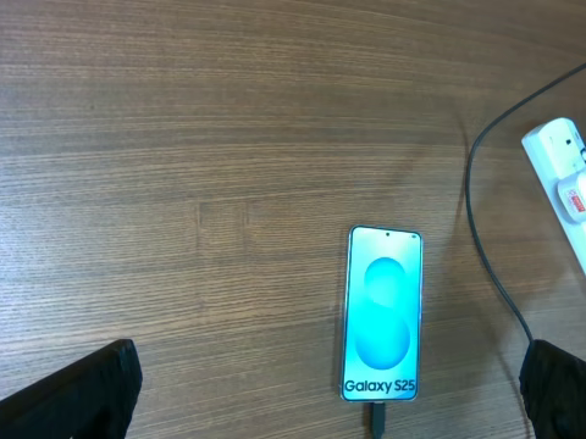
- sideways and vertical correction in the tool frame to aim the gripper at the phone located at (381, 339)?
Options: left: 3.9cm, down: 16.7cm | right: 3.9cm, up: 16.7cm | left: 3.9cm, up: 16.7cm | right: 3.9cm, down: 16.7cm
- right: 3.9cm, down: 16.7cm
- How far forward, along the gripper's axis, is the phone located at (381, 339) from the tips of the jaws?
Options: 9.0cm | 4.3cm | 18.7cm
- 18.7cm
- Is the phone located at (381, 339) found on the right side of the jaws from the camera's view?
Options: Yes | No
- Yes
